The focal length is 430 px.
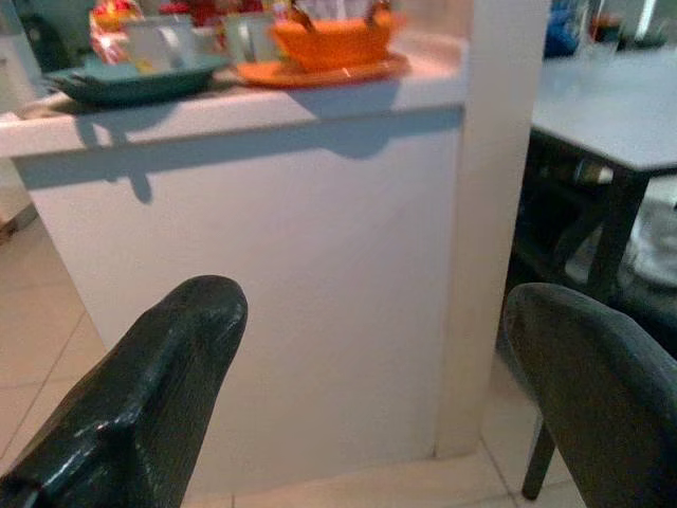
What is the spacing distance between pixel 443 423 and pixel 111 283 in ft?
2.081

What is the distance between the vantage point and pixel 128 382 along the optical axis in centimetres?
6.1

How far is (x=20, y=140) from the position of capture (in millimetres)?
435

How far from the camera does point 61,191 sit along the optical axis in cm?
48.5

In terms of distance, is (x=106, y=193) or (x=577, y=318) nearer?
(x=577, y=318)

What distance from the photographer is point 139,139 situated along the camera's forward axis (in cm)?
45.8

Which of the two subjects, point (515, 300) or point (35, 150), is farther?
point (35, 150)

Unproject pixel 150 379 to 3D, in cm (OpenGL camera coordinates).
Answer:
(-2.8, -1.8, -6.2)

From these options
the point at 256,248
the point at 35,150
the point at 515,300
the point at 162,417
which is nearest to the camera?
the point at 162,417

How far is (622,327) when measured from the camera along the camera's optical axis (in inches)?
2.84

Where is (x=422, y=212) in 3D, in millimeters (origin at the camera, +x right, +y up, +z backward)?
(103, 55, -566)

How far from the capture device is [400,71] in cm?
48.3

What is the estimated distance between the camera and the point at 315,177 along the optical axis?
0.518 meters

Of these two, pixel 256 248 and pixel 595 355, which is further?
pixel 256 248

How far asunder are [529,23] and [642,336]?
48.4cm

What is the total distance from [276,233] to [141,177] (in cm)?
17.0

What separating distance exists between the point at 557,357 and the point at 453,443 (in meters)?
0.881

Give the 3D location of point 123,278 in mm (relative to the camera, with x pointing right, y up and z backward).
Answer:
(-287, -31, -557)

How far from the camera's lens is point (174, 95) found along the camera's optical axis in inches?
18.01

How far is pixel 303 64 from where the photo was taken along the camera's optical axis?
469 mm

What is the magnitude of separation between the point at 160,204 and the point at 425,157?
1.063ft

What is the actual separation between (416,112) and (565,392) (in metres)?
0.457

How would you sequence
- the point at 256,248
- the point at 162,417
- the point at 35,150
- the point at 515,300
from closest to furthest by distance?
1. the point at 162,417
2. the point at 515,300
3. the point at 35,150
4. the point at 256,248
